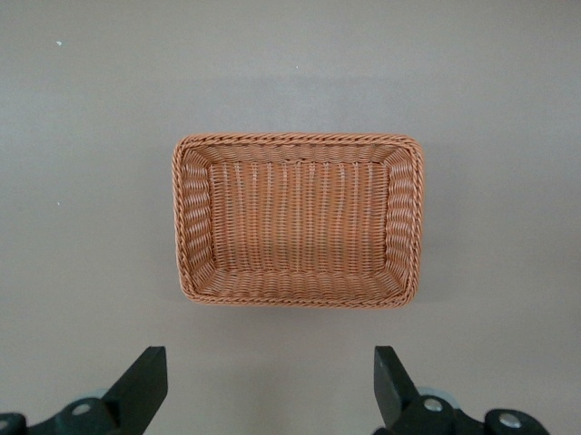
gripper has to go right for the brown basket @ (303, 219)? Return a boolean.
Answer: true
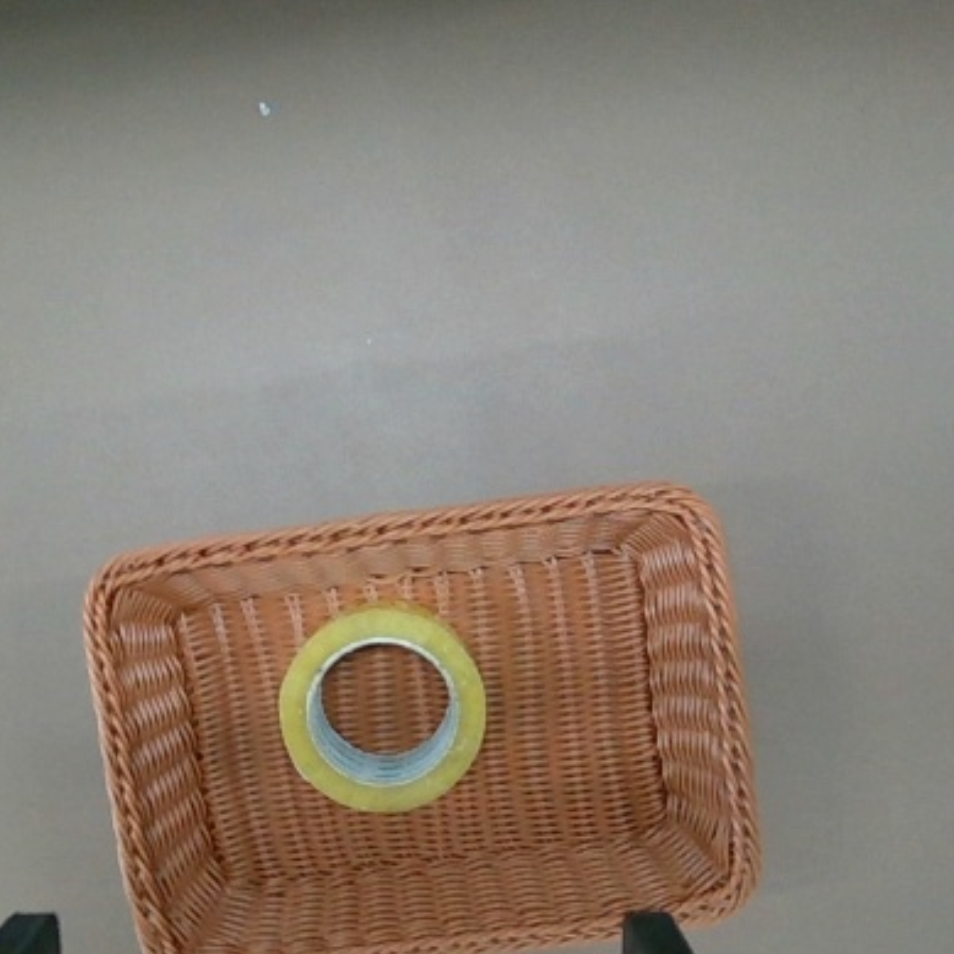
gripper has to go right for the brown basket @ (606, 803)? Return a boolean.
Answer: true
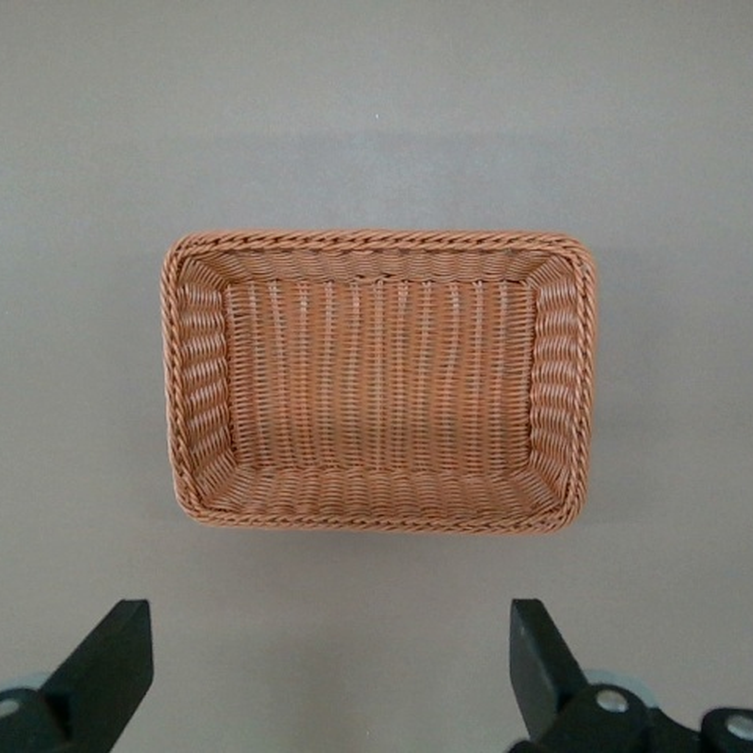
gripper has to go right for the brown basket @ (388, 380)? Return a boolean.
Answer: true
